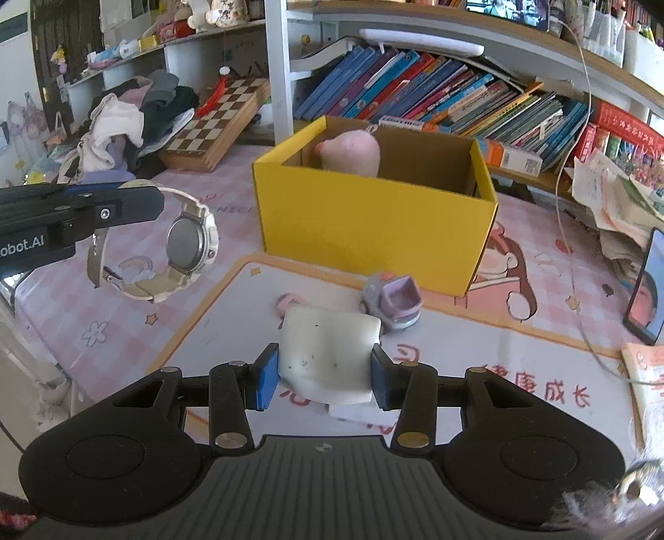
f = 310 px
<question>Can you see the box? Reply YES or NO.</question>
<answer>YES</answer>
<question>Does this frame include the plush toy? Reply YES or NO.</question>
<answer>YES</answer>
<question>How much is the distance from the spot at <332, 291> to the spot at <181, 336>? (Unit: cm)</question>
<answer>16.0 cm</answer>
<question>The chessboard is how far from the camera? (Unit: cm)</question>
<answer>55.5 cm</answer>
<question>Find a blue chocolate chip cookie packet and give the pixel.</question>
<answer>I can't see the blue chocolate chip cookie packet here.</answer>
